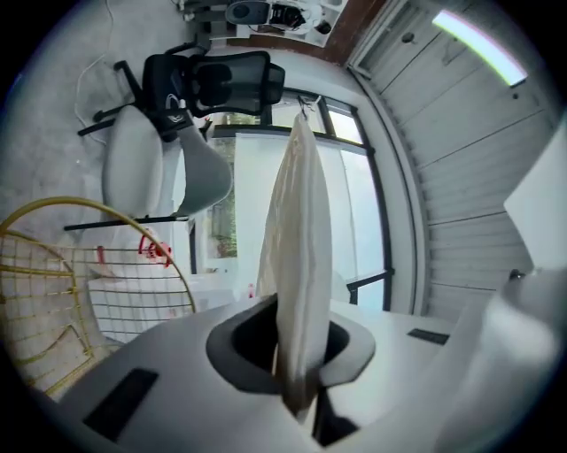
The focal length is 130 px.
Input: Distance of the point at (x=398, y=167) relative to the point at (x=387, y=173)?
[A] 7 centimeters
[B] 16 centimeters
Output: [B] 16 centimeters
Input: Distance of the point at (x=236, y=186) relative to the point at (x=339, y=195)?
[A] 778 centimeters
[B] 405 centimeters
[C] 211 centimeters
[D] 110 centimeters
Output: [D] 110 centimeters
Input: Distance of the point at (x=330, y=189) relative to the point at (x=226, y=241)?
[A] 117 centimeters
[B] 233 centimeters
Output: [A] 117 centimeters
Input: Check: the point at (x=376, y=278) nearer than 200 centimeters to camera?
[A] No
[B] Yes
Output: [B] Yes
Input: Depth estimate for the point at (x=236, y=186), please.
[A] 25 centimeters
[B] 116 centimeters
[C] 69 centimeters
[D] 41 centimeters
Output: [B] 116 centimeters
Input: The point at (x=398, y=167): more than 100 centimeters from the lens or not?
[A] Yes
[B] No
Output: [A] Yes
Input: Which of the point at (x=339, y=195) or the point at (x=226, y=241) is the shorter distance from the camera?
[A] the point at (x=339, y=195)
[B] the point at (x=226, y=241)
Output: [B] the point at (x=226, y=241)
